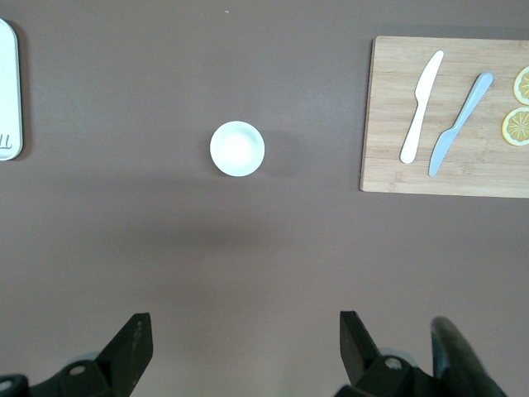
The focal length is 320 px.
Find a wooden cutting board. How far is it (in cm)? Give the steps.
Position in the image: (482, 165)
Endpoints: (444, 194), (449, 39)
Size in pixels = sqrt((449 - 444)^2 + (194 - 39)^2) = 155 px
Real size ≈ 23.5 cm
Depth = focal length * real size / size in pixels = 320 * 23.5 / 155 = 48.5 cm
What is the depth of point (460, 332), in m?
0.57
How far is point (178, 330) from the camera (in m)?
0.58
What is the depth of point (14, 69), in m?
0.50
